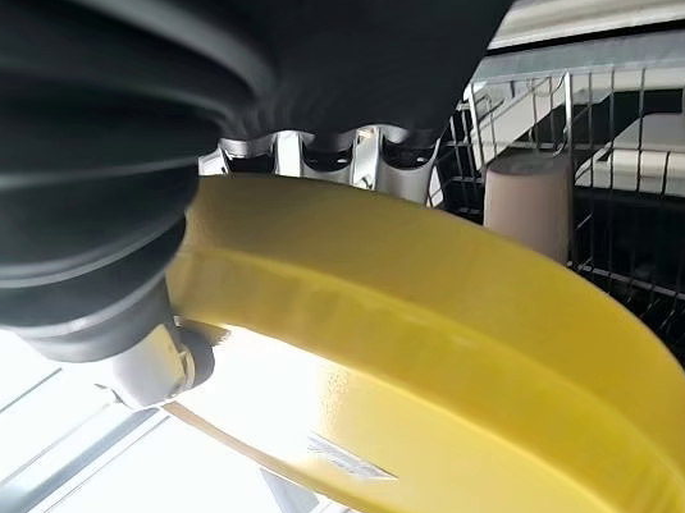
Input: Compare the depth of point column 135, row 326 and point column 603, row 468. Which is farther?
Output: point column 603, row 468
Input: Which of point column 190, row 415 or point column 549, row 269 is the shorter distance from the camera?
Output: point column 549, row 269
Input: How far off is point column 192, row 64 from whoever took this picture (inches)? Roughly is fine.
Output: 2
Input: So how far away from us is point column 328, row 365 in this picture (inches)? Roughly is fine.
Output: 4
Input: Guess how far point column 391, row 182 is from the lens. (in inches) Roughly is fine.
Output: 6
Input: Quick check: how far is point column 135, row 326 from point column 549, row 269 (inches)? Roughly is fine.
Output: 4
